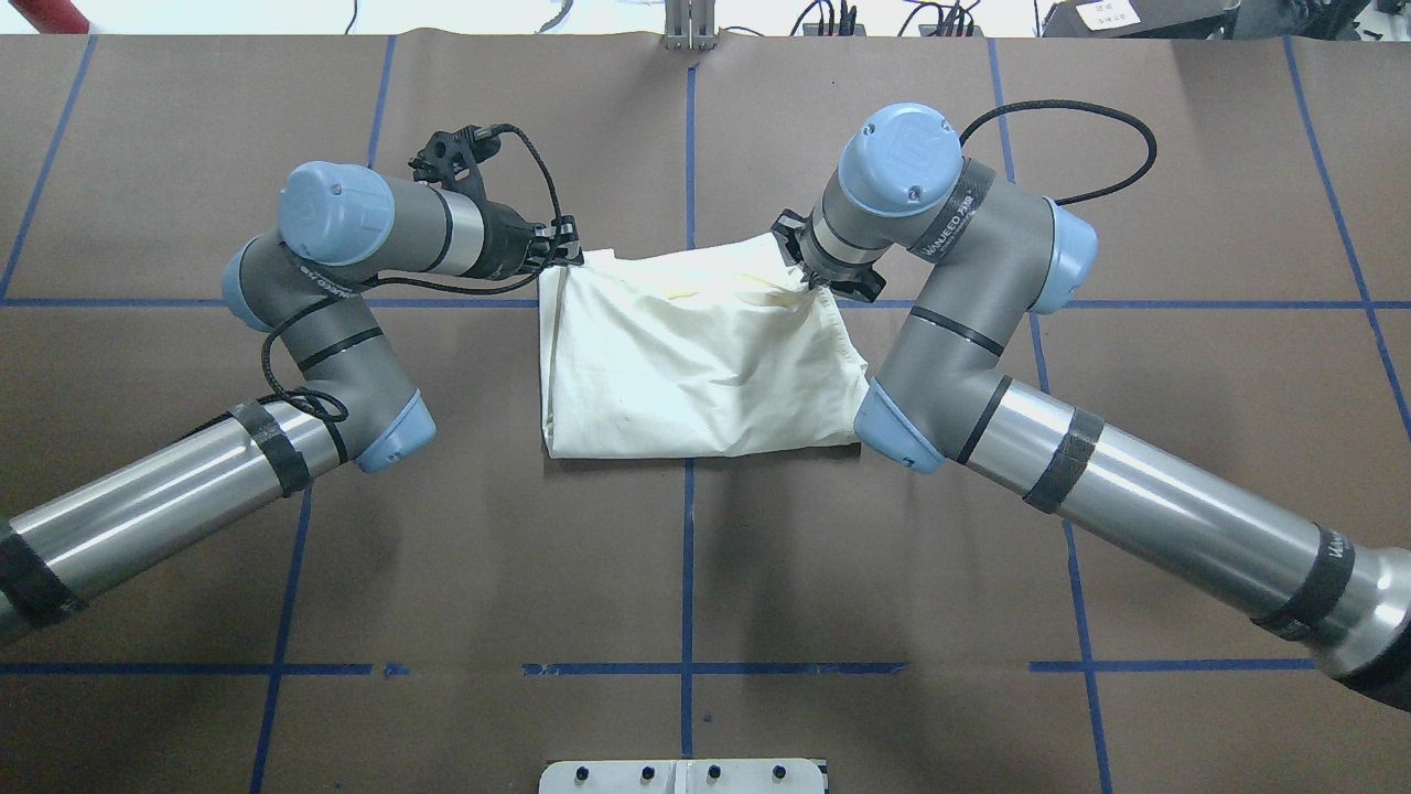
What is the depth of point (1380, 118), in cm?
100.4
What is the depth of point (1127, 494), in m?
0.52
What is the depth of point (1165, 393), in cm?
86.1
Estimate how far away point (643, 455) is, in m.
0.82
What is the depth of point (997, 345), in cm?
56.5
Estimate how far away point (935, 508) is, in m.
0.82
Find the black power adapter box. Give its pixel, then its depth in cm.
(1065, 19), 112.0 cm
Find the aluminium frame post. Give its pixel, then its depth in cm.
(689, 24), 99.2 cm
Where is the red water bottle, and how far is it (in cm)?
(47, 17), 112.4 cm
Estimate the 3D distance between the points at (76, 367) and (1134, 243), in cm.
123.2
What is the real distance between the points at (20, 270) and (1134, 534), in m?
1.18
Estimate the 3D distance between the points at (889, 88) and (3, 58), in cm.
117.0
